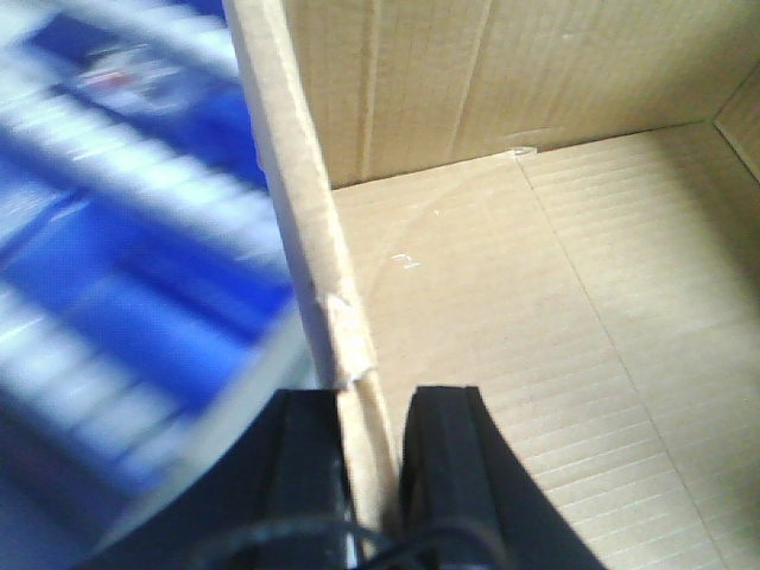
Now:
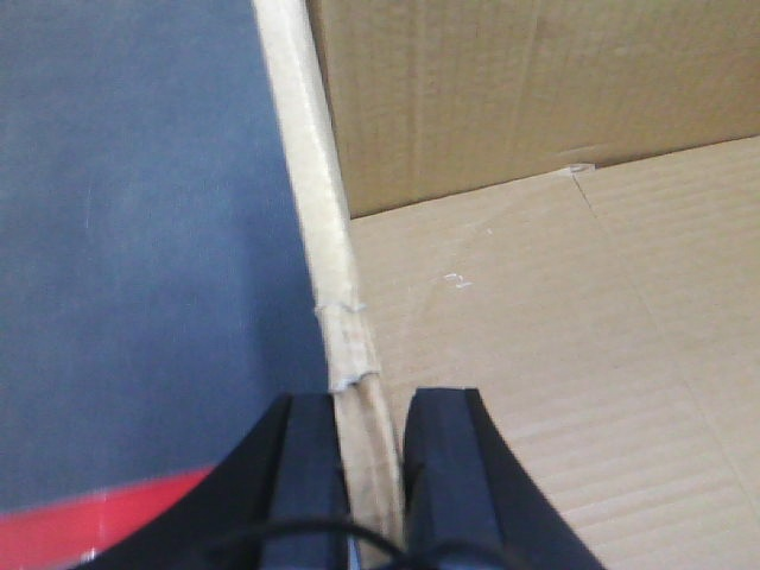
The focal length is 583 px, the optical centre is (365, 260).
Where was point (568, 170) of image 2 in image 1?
[512, 153]
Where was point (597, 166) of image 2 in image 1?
[539, 150]
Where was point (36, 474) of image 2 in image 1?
out of view
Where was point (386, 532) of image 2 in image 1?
moved
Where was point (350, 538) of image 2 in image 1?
on the gripper
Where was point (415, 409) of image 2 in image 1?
on the gripper
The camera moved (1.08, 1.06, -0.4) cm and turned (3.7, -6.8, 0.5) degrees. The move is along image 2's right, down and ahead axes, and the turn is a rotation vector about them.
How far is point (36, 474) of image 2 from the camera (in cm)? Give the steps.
Match in image 1: out of view, so can't triangulate
Estimated depth ≈ 40.2 cm
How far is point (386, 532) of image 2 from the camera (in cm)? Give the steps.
Match in image 1: it moved, so can't triangulate
Estimated depth ≈ 8.2 cm
